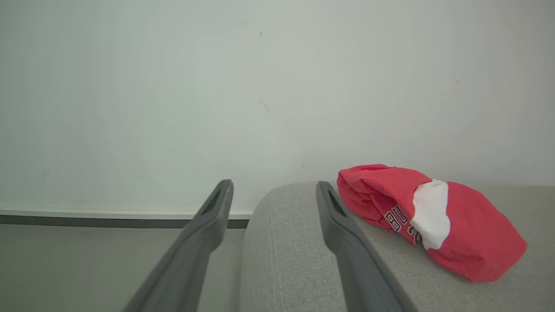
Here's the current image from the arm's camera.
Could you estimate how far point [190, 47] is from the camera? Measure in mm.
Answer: 476 millimetres
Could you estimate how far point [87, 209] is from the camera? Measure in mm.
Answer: 658 millimetres
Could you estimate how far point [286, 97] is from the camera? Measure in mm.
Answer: 549 millimetres
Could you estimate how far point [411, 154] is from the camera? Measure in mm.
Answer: 668 millimetres
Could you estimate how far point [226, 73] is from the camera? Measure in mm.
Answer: 509 millimetres
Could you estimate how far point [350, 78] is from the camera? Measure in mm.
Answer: 540 millimetres
